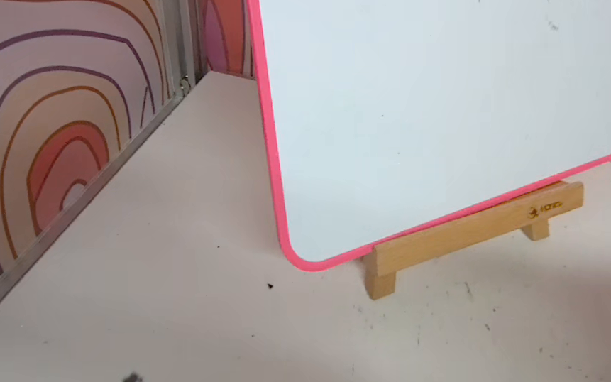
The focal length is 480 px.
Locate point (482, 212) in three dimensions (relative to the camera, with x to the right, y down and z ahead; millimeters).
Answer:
(128, 14, 329)

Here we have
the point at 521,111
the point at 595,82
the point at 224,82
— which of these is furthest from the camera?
the point at 224,82

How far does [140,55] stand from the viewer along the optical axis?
524 mm

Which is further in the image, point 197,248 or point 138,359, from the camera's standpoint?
point 197,248

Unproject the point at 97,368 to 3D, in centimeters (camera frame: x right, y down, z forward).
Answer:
(-12.1, 9.8, 32.0)

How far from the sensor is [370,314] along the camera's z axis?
0.34m

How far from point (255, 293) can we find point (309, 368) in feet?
0.21

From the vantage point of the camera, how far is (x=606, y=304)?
35.2cm

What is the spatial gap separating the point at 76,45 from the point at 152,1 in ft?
0.38

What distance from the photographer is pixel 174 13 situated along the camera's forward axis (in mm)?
534

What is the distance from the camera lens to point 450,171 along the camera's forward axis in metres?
0.32

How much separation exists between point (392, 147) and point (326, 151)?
4.7 centimetres

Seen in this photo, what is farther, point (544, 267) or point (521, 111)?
point (544, 267)

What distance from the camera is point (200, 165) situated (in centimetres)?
44.7

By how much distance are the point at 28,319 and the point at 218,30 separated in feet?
1.12

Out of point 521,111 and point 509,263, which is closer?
point 521,111

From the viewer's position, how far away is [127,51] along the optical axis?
0.50m

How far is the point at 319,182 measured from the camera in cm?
28.3

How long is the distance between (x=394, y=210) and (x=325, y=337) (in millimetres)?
93

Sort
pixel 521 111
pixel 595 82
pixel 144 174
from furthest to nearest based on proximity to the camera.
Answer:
pixel 144 174
pixel 595 82
pixel 521 111

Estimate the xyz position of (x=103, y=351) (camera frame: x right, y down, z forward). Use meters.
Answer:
(-0.120, 0.090, 0.326)

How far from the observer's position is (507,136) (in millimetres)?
339

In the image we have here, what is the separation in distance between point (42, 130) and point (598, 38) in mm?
464
